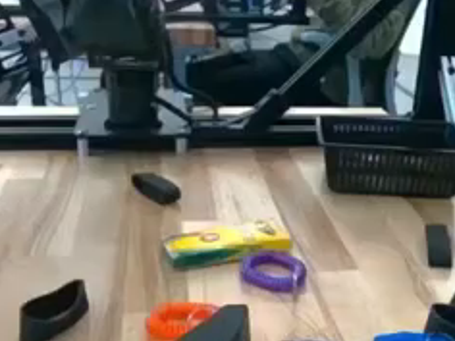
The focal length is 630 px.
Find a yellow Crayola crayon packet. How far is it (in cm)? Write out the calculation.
Location: (213, 245)
Edges: (167, 253), (289, 233)
Size in pixels = √((289 - 167)² + (253 - 233)²) = 124 px
True size ≈ 9.9 cm
Depth = focal length · true size / size in pixels = 630 · 9.9 / 124 = 50.3 cm
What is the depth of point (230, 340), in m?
0.09
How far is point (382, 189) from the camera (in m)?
0.63
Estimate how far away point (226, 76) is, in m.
2.02
